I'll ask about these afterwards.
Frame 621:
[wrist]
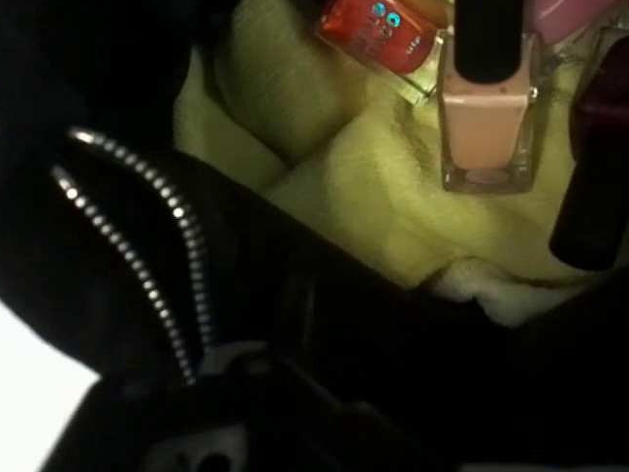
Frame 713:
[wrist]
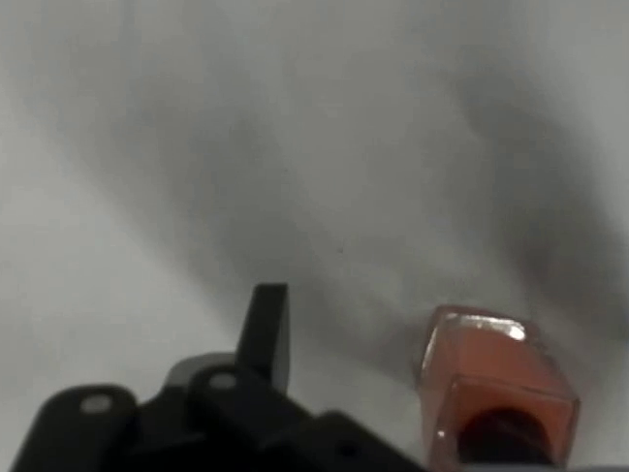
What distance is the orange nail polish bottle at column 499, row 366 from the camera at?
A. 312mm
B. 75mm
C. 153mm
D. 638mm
C
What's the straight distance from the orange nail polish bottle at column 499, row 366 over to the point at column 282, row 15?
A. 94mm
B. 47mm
A
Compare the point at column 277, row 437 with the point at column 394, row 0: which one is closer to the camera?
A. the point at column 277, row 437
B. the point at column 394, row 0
A
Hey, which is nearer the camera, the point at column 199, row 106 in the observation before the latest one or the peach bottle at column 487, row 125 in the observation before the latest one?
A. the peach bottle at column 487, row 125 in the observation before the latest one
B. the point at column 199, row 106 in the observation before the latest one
A
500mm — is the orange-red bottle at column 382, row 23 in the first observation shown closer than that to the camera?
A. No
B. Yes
B
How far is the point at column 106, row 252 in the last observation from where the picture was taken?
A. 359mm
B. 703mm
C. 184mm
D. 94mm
C
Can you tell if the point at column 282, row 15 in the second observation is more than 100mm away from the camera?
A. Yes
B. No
A
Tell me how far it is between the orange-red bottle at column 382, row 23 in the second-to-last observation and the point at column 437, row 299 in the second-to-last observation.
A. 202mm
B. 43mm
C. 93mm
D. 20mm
C
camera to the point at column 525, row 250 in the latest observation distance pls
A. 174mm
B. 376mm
A
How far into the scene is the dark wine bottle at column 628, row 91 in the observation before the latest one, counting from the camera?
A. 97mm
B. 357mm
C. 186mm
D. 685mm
C
